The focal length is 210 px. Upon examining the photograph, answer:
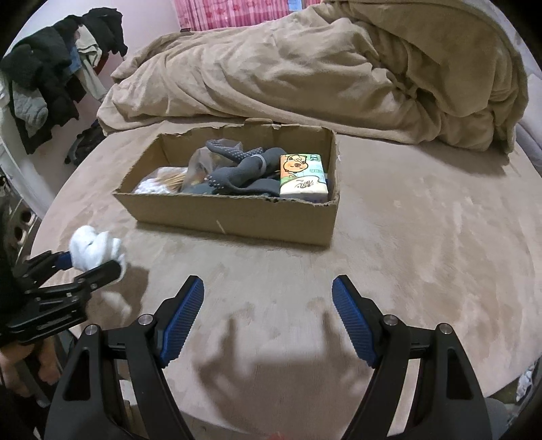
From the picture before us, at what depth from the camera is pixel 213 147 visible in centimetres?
21.6

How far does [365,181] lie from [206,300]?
24.6 cm

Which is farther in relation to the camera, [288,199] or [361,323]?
[288,199]

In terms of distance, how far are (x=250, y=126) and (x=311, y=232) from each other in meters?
0.151

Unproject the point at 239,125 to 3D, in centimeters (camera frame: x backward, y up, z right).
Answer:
(-24.3, 12.3, -3.6)

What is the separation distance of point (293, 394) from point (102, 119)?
83.9 centimetres

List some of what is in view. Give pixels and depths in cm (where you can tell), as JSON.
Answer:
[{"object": "clear plastic bag", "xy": [200, 166]}, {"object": "box", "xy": [237, 213], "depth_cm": 18.3}, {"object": "rumpled tan blanket", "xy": [322, 74], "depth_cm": 26.4}, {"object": "printed tissue pack", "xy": [303, 179], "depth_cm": 19.7}]

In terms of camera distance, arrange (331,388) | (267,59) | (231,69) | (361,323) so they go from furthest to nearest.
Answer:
(231,69) > (267,59) > (331,388) > (361,323)

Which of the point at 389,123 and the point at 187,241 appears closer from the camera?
the point at 187,241

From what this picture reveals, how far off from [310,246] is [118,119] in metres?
0.697

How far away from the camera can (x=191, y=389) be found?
0.142 meters

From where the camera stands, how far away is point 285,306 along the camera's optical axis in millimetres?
178

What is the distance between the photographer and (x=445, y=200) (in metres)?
0.226

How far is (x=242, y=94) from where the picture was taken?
345mm

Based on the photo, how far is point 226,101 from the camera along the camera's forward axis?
357 millimetres

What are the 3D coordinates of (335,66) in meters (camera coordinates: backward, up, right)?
(-0.252, 0.248, 0.108)

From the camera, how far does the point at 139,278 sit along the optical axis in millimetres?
206

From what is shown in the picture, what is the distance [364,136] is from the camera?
1.071ft
